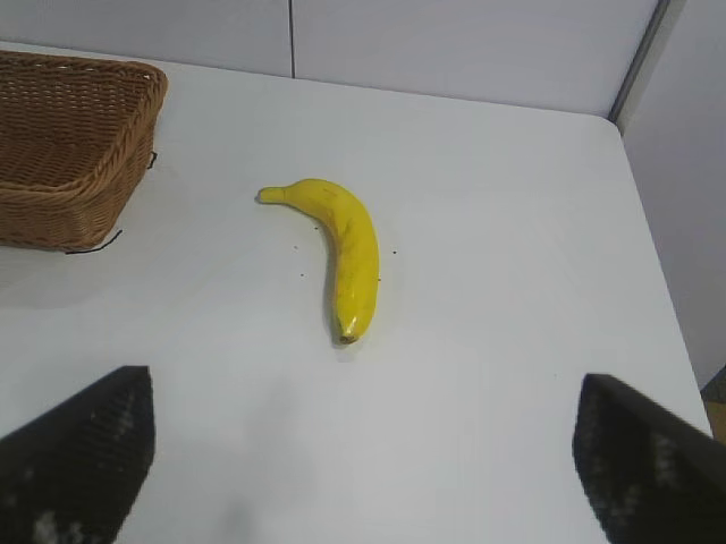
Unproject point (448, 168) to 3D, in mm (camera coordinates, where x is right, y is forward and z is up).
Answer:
(84, 594, 93)

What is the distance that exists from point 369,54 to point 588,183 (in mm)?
286

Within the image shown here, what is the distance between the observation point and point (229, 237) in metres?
0.50

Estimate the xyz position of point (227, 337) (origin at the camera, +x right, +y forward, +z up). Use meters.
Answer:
(-0.103, 0.430, -0.057)

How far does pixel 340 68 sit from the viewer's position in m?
0.69

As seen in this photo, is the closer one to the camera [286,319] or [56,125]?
[286,319]

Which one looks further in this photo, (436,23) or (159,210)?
(436,23)

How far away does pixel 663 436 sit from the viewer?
0.09 m

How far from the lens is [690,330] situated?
89.6 cm

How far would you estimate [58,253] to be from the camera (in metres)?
0.48

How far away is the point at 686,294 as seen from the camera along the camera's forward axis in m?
0.84

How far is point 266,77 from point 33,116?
25.7 cm

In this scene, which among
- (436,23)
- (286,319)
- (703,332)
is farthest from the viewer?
(703,332)

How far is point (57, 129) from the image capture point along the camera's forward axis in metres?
0.56

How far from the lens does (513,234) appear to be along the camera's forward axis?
52.9cm

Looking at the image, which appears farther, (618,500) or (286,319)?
(286,319)

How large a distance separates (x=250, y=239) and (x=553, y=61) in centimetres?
40.4

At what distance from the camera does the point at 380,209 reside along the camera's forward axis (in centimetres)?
54.2

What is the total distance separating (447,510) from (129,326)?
0.846ft

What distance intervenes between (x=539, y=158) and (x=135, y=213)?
0.41 metres

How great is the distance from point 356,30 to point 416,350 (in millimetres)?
401

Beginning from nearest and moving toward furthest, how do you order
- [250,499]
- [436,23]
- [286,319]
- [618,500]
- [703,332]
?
[618,500]
[250,499]
[286,319]
[436,23]
[703,332]

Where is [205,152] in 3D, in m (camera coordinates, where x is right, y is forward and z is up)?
(-0.161, 0.587, 0.108)
